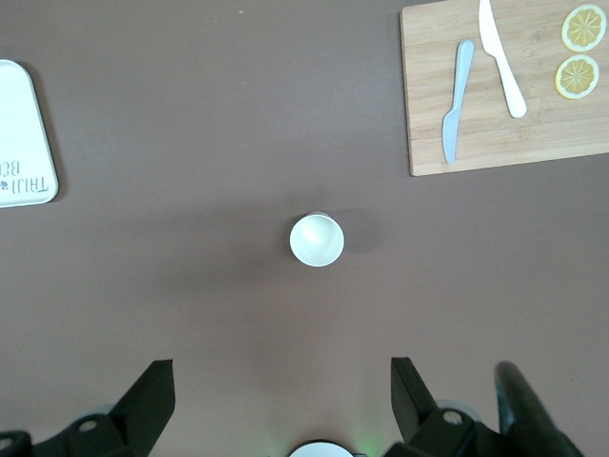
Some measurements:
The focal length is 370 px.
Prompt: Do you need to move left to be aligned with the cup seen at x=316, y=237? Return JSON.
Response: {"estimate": false}

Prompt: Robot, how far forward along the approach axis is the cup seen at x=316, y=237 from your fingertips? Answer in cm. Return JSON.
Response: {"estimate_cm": 41.6}

